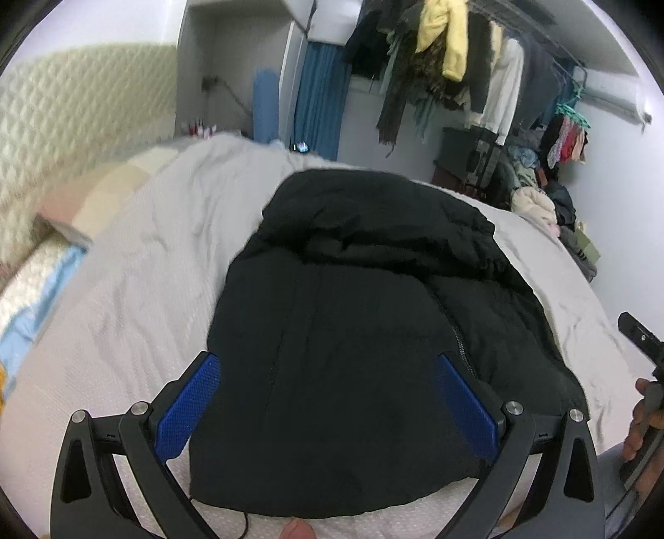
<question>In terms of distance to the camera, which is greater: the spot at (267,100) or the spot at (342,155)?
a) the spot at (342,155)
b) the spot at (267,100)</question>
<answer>a</answer>
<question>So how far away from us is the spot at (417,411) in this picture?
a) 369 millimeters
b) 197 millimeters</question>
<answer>b</answer>
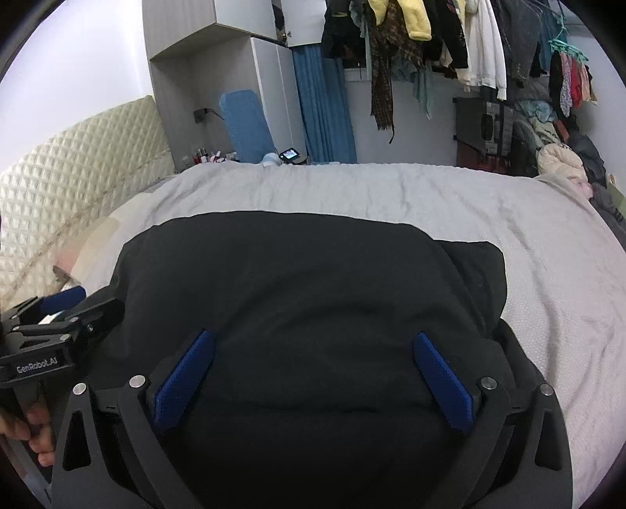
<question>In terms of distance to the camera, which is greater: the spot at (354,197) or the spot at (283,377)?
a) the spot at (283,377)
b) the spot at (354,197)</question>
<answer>b</answer>
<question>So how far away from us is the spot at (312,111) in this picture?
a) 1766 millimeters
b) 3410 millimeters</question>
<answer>a</answer>
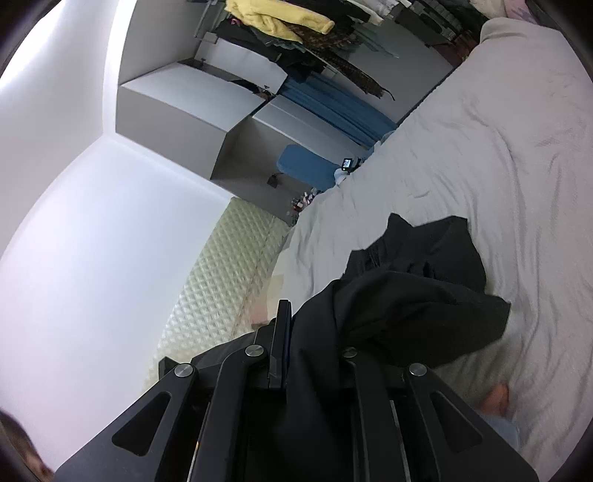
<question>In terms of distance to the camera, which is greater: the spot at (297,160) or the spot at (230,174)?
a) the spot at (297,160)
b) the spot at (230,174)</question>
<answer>b</answer>
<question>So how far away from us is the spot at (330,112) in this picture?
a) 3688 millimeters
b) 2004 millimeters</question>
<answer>b</answer>
